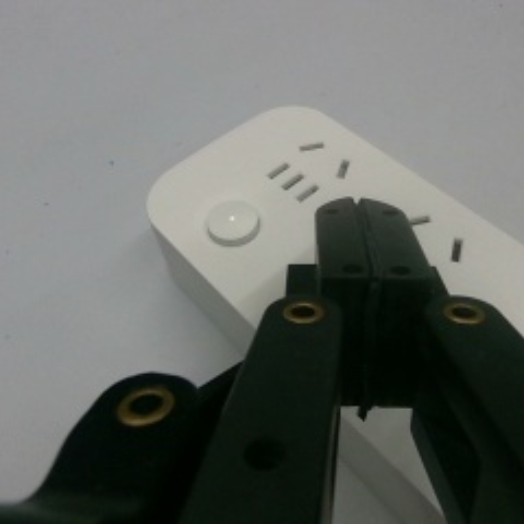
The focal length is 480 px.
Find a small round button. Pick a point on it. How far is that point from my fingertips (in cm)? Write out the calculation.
Where the fingertips would meet: at (365, 270), depth ≈ 11.2 cm
Small round button: at (234, 215), depth ≈ 13.4 cm
Ahead = object depth − fingertip depth = 13.4 − 11.2 = 2.2 cm
Right of the fingertips ≈ -3.5 cm
Down from the fingertips ≈ -1.5 cm
Distance = √(ahead² + right² + down²) = √(2.2² + (-3.5)² + (-1.5)²) = 4.4 cm
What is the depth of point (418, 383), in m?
0.084
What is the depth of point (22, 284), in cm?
16.2
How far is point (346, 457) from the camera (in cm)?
12.2
